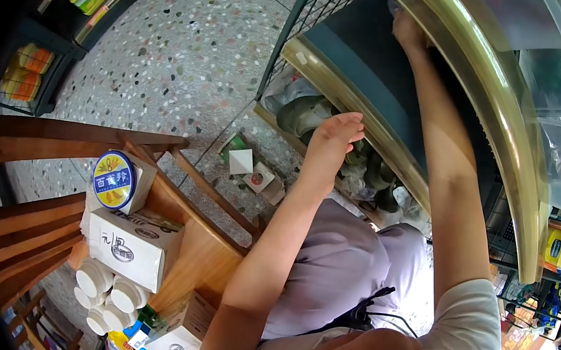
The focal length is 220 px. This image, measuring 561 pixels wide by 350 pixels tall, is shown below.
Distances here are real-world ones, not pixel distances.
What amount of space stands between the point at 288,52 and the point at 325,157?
17.7 centimetres

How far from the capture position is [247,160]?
0.606 meters

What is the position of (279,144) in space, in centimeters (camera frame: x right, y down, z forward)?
(-0.5, -10.1, 73.2)

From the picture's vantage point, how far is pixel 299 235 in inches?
11.44

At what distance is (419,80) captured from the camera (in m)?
0.268

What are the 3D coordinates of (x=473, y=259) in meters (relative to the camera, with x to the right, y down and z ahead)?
(0.200, 0.087, 0.151)

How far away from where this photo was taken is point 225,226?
75.0 centimetres

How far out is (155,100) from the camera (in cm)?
65.7

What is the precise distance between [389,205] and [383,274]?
313mm

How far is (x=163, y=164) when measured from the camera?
27.05 inches

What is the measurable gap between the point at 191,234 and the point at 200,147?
446mm

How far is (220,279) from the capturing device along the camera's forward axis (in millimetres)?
333

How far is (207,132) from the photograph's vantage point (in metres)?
0.702

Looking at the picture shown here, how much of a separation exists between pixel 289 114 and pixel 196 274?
39.0 centimetres

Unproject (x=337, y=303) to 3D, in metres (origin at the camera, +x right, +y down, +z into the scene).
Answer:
(0.090, 0.216, 0.314)

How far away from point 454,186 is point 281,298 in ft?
1.127

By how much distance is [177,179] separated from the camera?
2.333 feet
